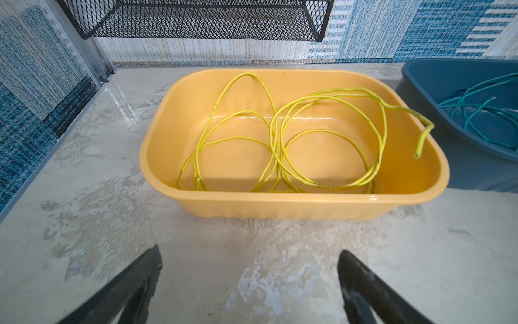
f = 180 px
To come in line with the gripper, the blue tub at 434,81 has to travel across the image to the left.
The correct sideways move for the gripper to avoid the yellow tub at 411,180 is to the left.
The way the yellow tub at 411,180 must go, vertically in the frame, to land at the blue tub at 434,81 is up.
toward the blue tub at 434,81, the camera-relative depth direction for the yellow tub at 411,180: farther
